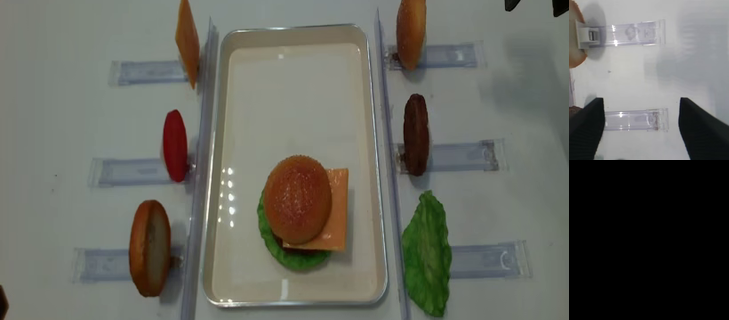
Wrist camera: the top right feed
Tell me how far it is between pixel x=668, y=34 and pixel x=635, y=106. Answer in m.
About 0.13 meters.

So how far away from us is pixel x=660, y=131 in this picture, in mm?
About 291 millimeters.

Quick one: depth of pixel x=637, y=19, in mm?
About 255 millimeters.

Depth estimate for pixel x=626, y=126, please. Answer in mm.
About 293 millimeters.

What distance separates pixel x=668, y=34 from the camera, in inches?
About 10 inches.

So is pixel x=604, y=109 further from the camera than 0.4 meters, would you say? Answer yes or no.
No.

